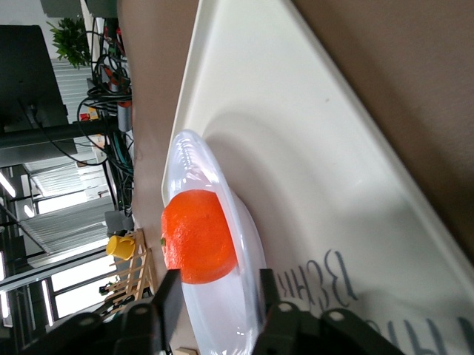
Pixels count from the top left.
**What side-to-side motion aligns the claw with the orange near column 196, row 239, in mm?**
left: 18 mm

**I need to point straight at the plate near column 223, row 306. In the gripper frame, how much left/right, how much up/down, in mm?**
left: 2 mm, down: 66 mm

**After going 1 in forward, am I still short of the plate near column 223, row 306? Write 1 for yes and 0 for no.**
1

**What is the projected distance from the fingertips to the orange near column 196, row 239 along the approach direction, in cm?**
3.7 cm

